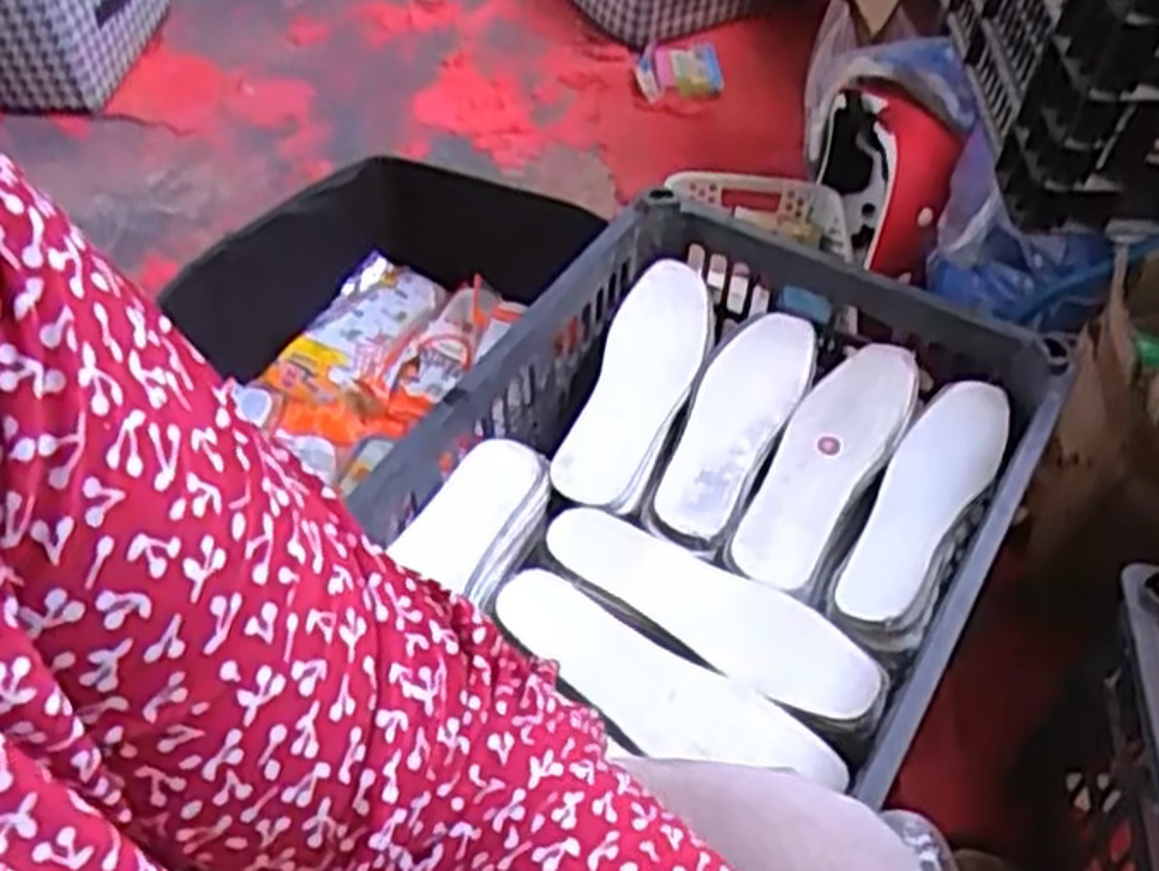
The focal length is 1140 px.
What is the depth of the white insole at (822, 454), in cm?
78.8
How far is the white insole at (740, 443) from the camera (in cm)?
80.4
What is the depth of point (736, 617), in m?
0.701
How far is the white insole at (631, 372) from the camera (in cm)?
82.8
